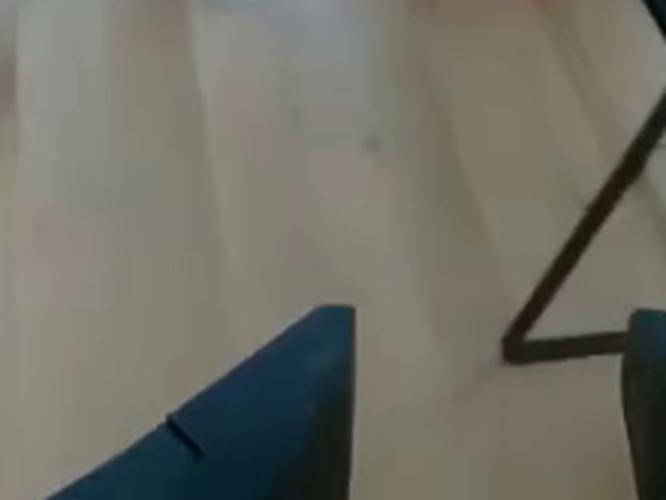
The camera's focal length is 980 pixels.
Looking at the surface at (128, 435) and the surface at (200, 152), what sits nearer the lens is the surface at (128, 435).
Looking through the camera, the surface at (73, 414) is about 0.408 m away.
Along the optical axis, the surface at (290, 215) lies beyond the surface at (1, 417) by 0.096 m.
The distance from the camera to the surface at (221, 471) is 0.069 m.
